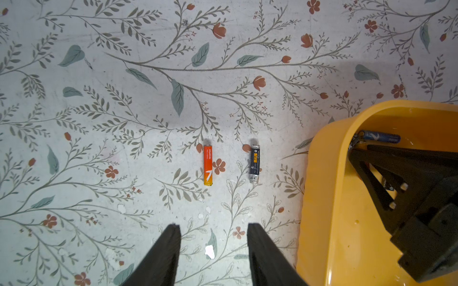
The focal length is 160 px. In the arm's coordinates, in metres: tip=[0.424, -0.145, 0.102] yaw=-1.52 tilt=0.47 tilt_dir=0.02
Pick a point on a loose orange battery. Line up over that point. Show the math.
Loose orange battery: at (208, 165)
Where the gripper would land: (217, 186)
Gap right in the image ~ -0.010 m
Gap up in the image ~ 0.025 m
Image right, in the arm's axes = (cos(yaw), sin(yaw)) = (cos(-1.52), sin(-1.52)) = (0.051, -0.999)
Image up, in the arm's axes = (-sin(yaw), cos(yaw)) = (0.999, 0.051)
Move = gap right * image right + gap up * image up = -0.010 * (0.051, -0.999) + 0.025 * (0.999, 0.051) = (0.024, 0.011) m
Target = tip + move = (0.424, -0.145) + (0.024, 0.011) = (0.448, -0.134) m
Distance to move = sqrt(0.024**2 + 0.011**2) = 0.026 m
Lined up already (within 0.02 m)? 0.026 >= 0.02, so no
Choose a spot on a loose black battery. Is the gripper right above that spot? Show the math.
Loose black battery: at (254, 164)
Where the gripper would land: (217, 186)
Gap right in the image ~ 0.043 m
Gap up in the image ~ 0.026 m
Image right, in the arm's axes = (cos(yaw), sin(yaw)) = (cos(-1.52), sin(-1.52)) = (0.051, -0.999)
Image up, in the arm's axes = (-sin(yaw), cos(yaw)) = (0.999, 0.051)
Move = gap right * image right + gap up * image up = 0.043 * (0.051, -0.999) + 0.026 * (0.999, 0.051) = (0.028, -0.042) m
Target = tip + move = (0.424, -0.145) + (0.028, -0.042) = (0.452, -0.187) m
Distance to move = sqrt(0.028**2 + (-0.042)**2) = 0.050 m
Lined up (within 0.02 m)? 0.050 >= 0.02, so no
